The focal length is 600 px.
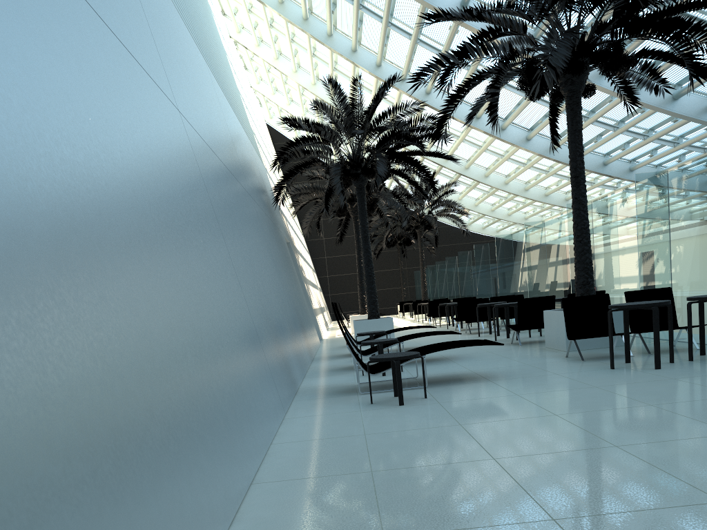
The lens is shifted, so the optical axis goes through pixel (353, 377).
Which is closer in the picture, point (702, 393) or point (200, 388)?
point (200, 388)

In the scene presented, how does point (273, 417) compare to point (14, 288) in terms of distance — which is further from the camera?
point (273, 417)

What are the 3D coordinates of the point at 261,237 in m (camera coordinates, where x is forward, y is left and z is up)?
(10.33, 1.58, 2.40)

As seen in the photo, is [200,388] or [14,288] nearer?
[14,288]

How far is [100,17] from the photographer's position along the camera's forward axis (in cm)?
410

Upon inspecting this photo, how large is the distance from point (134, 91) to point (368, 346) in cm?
1074

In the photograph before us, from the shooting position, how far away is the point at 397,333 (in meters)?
19.0

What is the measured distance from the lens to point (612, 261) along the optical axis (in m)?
11.4

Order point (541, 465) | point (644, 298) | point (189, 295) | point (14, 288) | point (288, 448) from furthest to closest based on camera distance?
point (644, 298) > point (288, 448) > point (189, 295) > point (541, 465) > point (14, 288)

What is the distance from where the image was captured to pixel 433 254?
119 ft

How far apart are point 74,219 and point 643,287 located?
908 centimetres

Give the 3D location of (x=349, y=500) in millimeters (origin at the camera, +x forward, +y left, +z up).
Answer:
(3464, 22, -712)

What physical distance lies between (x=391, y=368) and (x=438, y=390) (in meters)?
0.65

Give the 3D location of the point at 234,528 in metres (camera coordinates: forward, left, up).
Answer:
(3.21, 0.63, -0.81)

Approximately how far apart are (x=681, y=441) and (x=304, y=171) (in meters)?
13.6

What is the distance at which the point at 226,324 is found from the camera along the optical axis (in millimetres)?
4890

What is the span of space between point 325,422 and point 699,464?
3268 millimetres

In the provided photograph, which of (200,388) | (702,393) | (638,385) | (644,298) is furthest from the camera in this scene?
(644,298)

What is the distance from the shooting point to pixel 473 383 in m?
7.34

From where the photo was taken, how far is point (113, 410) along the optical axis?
2.27 metres

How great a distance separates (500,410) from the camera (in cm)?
555

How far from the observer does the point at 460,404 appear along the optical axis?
20.0 feet

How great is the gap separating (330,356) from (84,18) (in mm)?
9728
